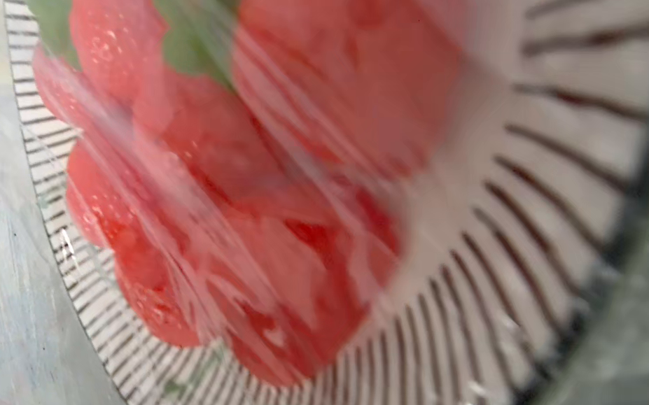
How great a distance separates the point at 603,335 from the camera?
0.309 feet

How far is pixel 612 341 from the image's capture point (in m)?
0.094

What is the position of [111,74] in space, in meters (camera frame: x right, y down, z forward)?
(-0.053, -0.029, 0.109)

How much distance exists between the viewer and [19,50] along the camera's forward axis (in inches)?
6.08

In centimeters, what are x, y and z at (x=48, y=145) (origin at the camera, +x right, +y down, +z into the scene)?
(-10.4, -2.0, 16.2)

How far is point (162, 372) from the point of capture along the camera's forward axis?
5.23 inches

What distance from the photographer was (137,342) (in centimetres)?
14.0

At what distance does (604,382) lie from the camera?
0.096 metres

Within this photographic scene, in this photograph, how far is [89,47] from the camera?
4.43 inches

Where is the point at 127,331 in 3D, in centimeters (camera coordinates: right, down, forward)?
(-6.5, 4.0, 14.4)

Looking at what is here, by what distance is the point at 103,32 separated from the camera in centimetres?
10.8

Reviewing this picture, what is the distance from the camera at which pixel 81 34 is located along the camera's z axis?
0.114 metres
